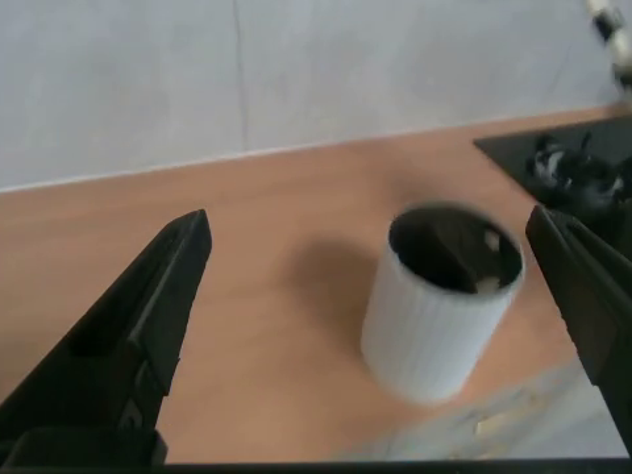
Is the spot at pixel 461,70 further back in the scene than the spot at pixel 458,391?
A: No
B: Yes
B
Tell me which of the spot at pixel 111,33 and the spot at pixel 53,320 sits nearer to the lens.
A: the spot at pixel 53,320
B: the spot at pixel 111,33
A
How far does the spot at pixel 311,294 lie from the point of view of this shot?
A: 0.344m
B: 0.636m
B
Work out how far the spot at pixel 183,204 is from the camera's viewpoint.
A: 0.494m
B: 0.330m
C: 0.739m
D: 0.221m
C
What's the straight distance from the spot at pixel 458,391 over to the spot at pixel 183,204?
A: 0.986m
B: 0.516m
B
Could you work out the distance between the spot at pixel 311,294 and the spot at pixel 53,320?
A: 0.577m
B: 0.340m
B
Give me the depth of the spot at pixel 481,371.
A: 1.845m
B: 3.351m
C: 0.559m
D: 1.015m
C
